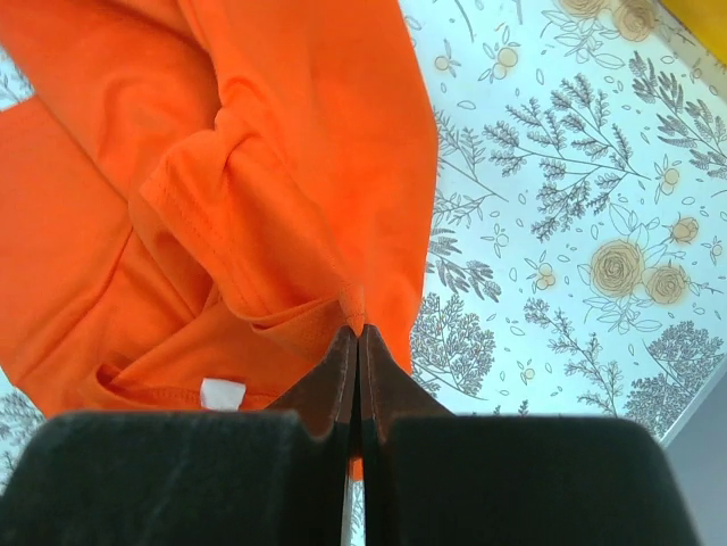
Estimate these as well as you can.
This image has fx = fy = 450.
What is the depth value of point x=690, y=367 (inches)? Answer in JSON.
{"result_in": 12.6}
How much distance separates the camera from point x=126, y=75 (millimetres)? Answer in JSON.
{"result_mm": 234}
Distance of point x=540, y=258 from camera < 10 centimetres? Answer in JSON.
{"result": false}
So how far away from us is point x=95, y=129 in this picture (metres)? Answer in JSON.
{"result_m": 0.237}
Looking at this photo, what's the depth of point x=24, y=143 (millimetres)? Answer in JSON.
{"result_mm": 248}
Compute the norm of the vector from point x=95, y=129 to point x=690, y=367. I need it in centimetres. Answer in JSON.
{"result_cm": 41.6}
